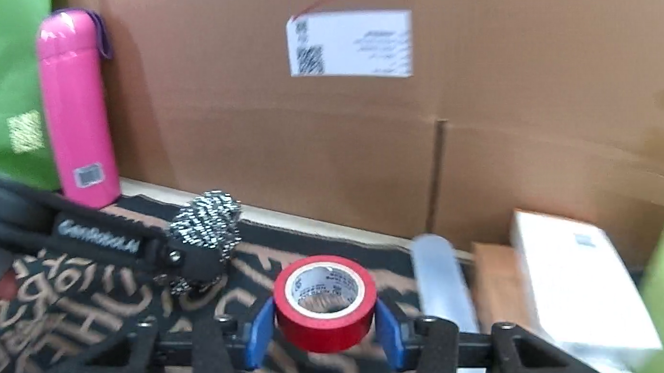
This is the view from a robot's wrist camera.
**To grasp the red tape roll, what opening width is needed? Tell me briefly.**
Best guess: 1.3 in.

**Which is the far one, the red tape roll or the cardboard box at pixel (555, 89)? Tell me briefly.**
Farther: the cardboard box

